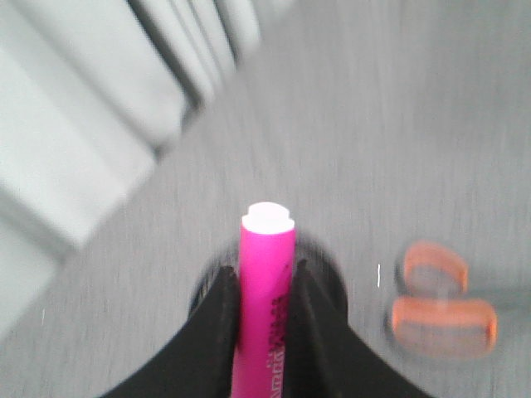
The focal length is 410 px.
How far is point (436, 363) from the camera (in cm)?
25.9
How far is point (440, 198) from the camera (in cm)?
34.1
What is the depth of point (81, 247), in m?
0.42
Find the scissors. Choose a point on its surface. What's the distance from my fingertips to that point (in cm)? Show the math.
Where the fingertips would meet: pixel (264, 298), depth ≈ 11.6 cm
Scissors: pixel (440, 322), depth ≈ 27.0 cm
Forward = object depth - fingertip depth = 27.0 - 11.6 = 15.4 cm
Right of the fingertips ≈ 11.4 cm
Down from the fingertips ≈ 5.9 cm
Straight-line distance = sqrt(forward^2 + right^2 + down^2) = sqrt(15.4^2 + 11.4^2 + 5.9^2) = 20.0 cm
